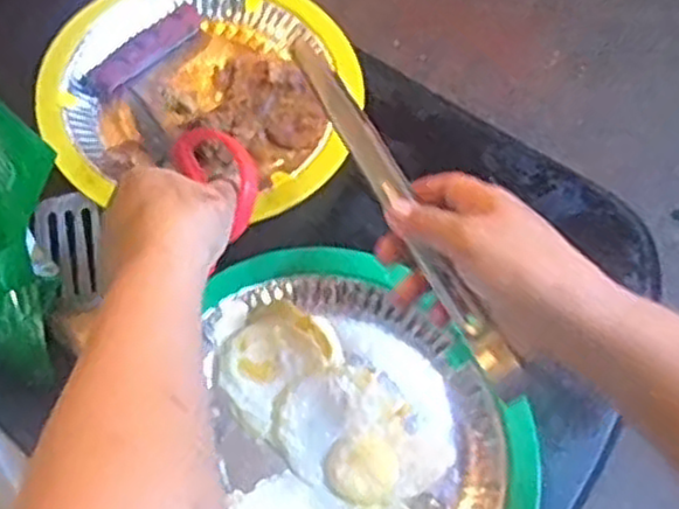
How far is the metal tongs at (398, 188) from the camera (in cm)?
48.9
